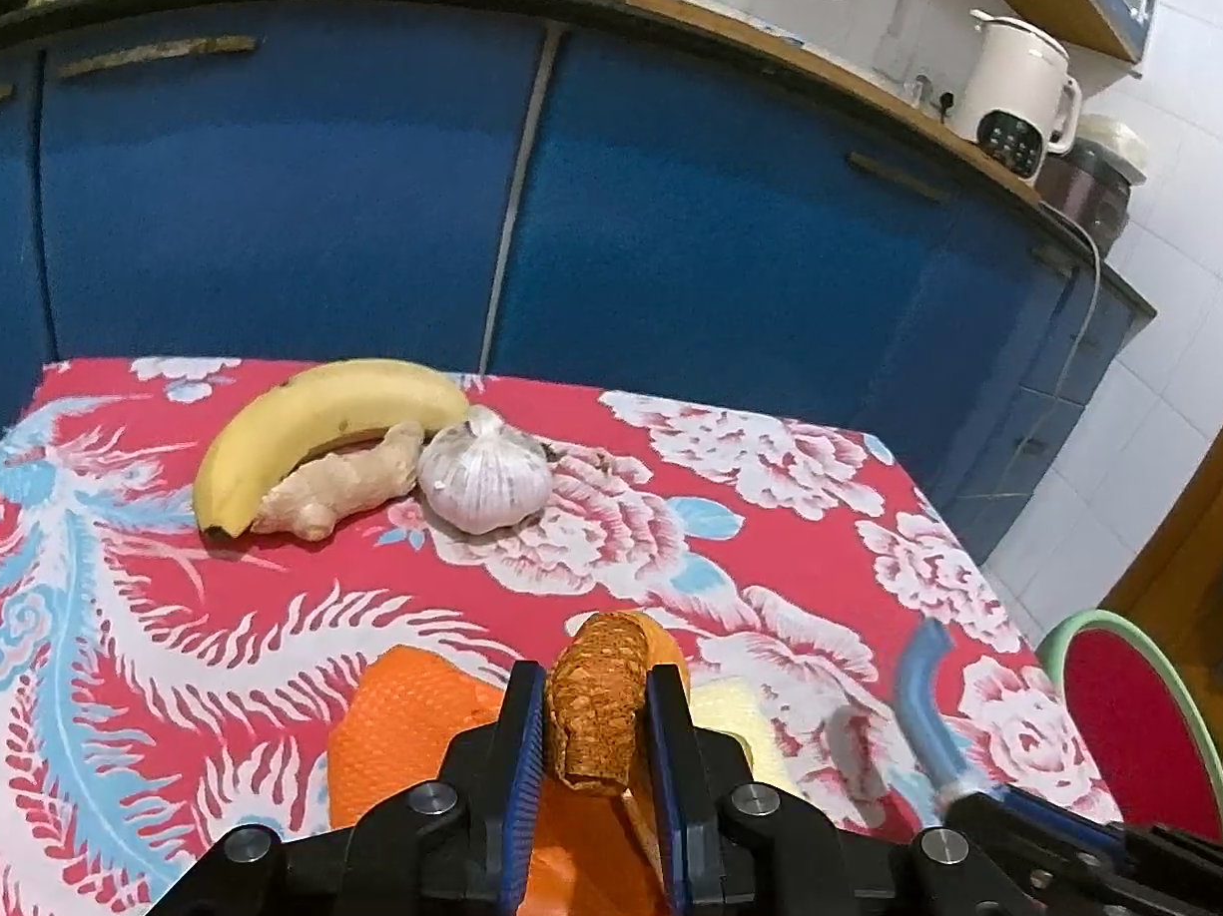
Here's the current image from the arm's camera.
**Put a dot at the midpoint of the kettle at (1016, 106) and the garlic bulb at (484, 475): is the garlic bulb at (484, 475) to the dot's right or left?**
left

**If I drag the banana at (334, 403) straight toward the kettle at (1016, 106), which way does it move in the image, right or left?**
right

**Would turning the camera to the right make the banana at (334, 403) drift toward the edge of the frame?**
yes

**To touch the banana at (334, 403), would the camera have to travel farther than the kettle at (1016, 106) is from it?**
no

